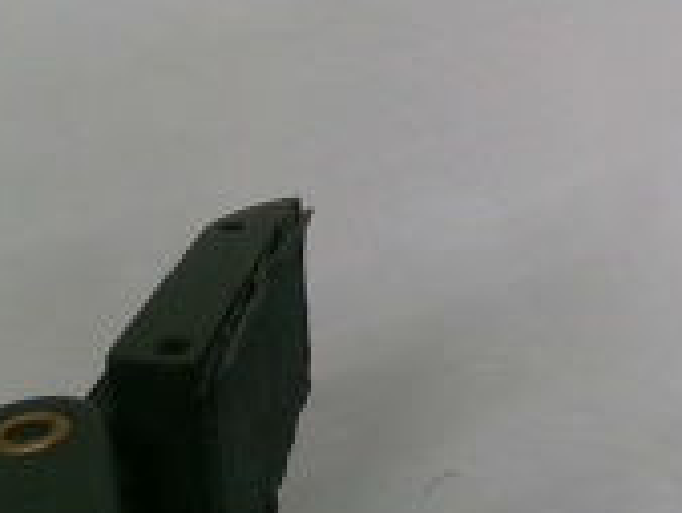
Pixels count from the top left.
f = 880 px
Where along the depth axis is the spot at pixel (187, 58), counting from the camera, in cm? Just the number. 15.7
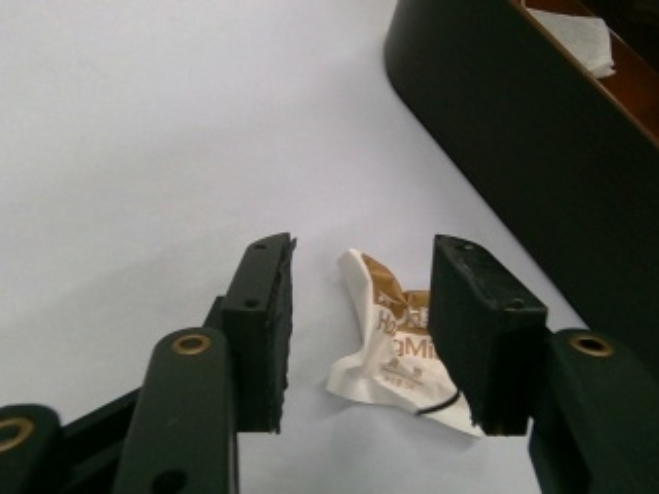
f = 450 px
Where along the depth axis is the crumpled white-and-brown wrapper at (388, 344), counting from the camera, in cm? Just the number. 13.5
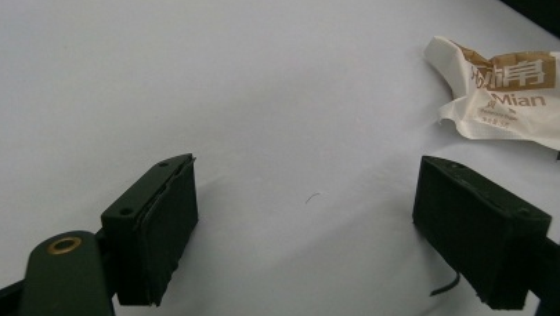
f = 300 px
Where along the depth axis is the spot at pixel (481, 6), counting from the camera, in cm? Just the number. 15.4
